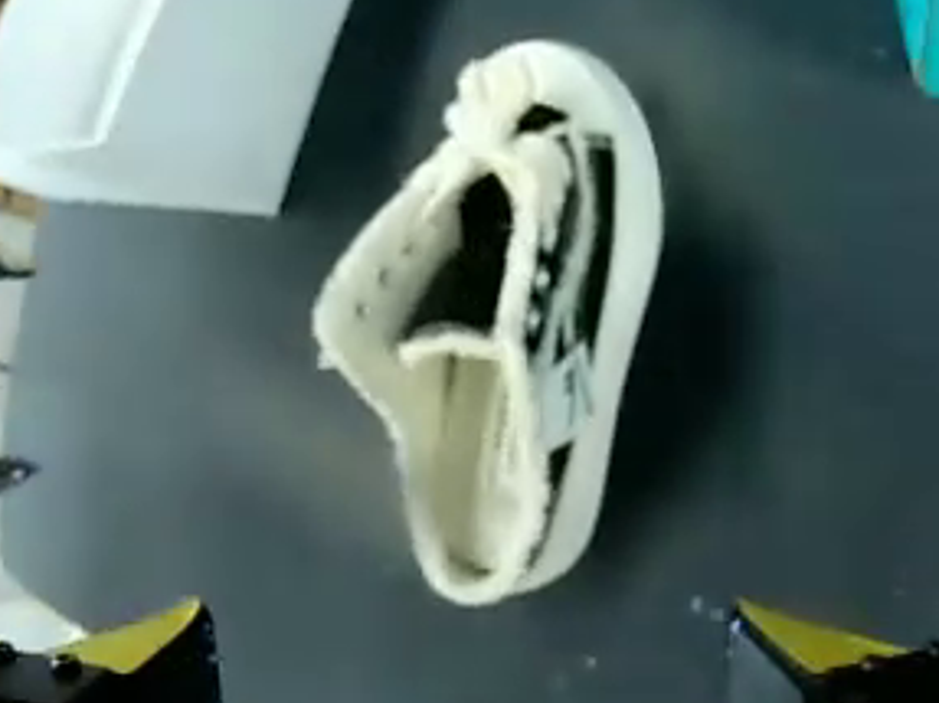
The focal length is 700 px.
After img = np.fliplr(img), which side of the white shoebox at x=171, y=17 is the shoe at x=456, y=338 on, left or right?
left
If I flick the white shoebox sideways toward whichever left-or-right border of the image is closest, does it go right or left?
left
